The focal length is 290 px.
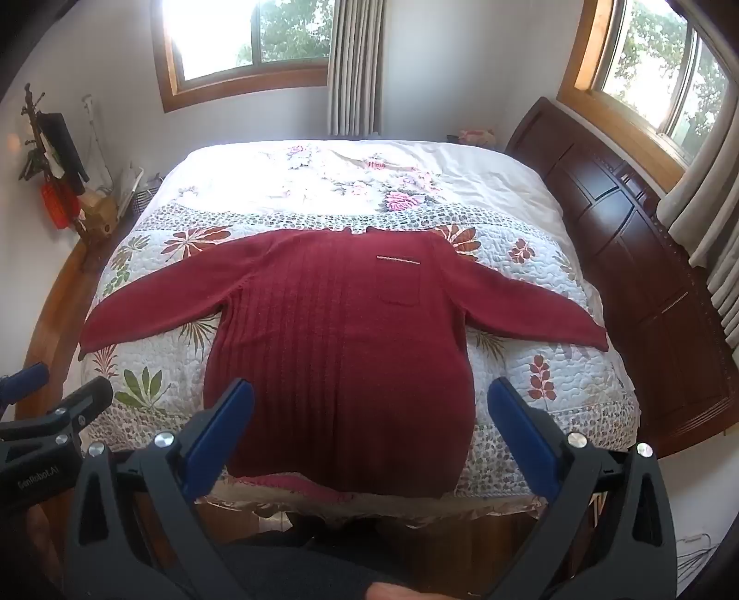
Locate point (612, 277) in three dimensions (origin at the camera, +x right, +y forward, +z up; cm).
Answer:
(89.3, 76.7, 9.7)

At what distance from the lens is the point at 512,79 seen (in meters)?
1.34

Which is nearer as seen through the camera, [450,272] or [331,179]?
[450,272]

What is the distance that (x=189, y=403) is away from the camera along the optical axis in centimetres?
39.9

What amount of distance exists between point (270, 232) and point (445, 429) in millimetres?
509

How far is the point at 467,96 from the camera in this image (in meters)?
1.52

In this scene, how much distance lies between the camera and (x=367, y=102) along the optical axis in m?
1.50

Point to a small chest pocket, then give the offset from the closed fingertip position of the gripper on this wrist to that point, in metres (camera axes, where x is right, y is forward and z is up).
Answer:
(400, 288), offset (0.051, 0.374, 0.064)

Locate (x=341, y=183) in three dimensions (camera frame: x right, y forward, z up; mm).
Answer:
(-122, 1072, 485)

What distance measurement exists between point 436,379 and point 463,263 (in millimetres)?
273

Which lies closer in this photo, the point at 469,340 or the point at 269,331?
the point at 269,331

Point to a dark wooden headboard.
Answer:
[647,258]

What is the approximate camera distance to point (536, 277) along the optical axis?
1.919 ft

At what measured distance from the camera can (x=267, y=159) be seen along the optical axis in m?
1.17

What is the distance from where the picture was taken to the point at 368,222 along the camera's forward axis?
752mm

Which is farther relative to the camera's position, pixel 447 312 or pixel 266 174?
pixel 266 174

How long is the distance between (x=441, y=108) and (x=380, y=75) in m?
0.51

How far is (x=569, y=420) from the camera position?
0.42 metres

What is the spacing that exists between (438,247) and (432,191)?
55.1 cm
